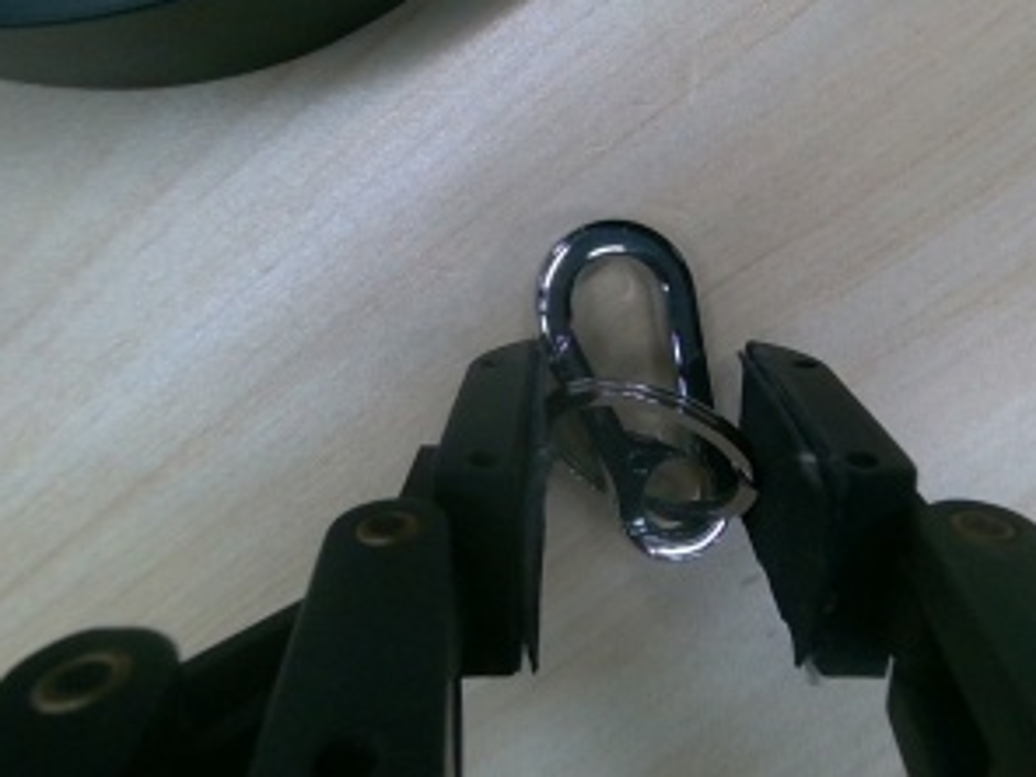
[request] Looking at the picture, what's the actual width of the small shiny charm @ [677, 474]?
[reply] 1.9 centimeters.
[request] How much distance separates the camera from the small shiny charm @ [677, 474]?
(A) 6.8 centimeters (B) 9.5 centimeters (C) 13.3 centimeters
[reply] (B)
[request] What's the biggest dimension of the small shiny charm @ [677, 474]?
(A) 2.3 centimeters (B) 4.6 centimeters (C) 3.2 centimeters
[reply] (B)
